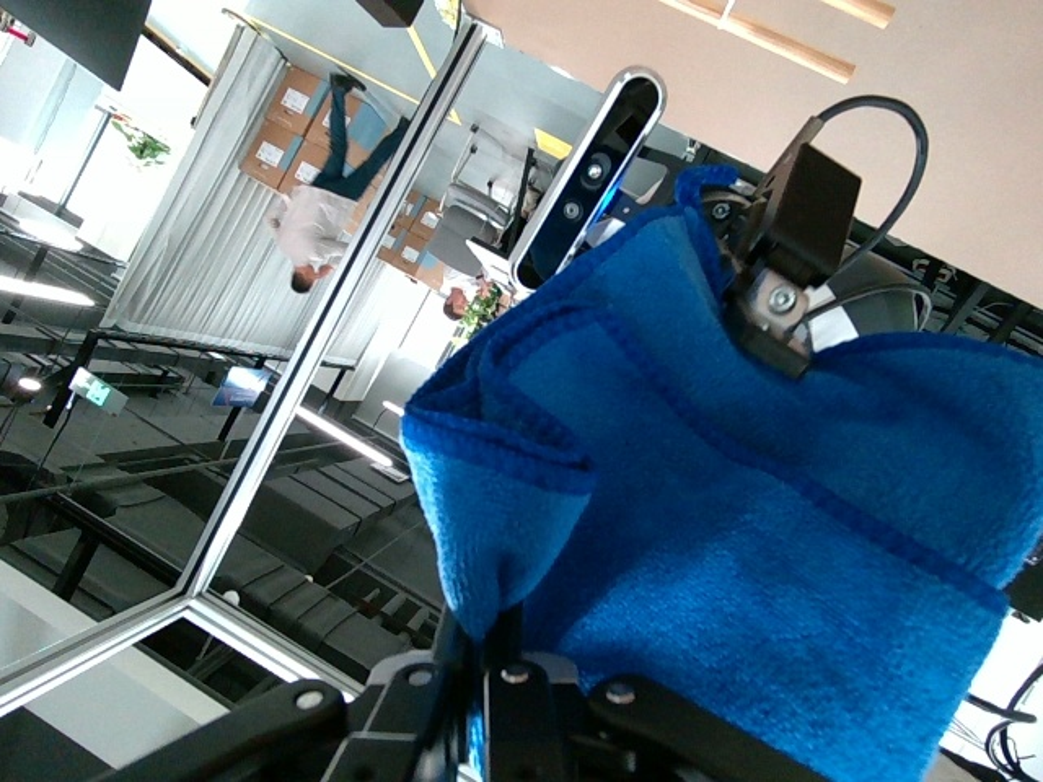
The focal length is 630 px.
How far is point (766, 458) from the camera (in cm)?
16.6
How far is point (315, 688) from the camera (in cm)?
11.1
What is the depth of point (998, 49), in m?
0.595
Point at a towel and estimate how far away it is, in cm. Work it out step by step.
Position in the image: (734, 538)
Edge pixels: (473, 339), (1006, 613)
Span in the image = sqrt((1006 - 473)^2 + (613 - 339)^2) = 599 px
True span ≈ 14.5 cm
Distance from the camera = focal length * true span / span in the image = 630 * 14.5 / 599 = 15.3 cm
